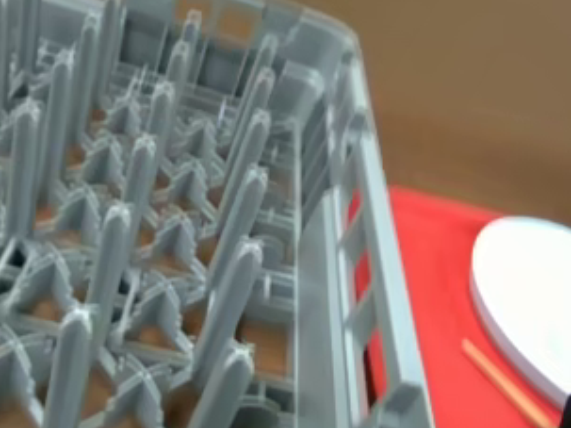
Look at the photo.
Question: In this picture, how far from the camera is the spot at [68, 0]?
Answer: about 42.7 cm

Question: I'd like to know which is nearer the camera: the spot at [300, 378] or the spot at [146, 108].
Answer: the spot at [300, 378]

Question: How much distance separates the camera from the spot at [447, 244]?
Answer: about 45.7 cm

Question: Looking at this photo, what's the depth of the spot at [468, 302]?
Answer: about 41.2 cm

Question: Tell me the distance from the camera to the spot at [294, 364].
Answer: about 30.7 cm

